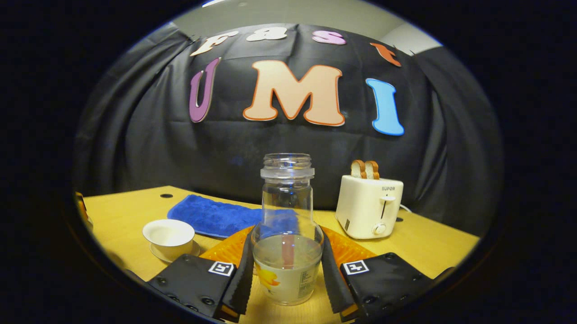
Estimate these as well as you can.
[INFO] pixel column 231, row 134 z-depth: 495 mm
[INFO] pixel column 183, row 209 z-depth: 294 mm
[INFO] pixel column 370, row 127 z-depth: 460 mm
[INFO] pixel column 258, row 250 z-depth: 89 mm
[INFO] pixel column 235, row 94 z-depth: 471 mm
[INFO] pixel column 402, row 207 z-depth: 482 mm
